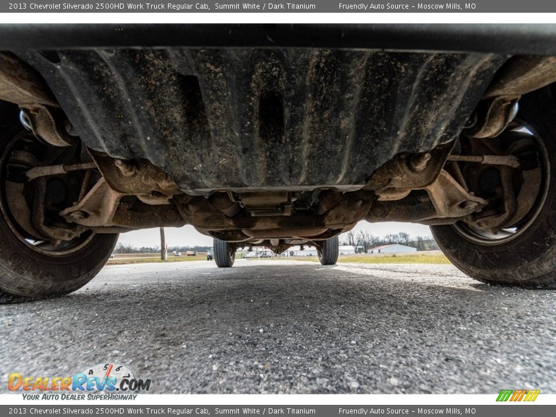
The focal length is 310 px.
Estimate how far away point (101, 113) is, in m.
0.503
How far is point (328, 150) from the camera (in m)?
0.543
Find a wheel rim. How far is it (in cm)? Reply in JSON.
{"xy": [530, 214], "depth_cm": 87.5}
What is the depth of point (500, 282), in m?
0.952
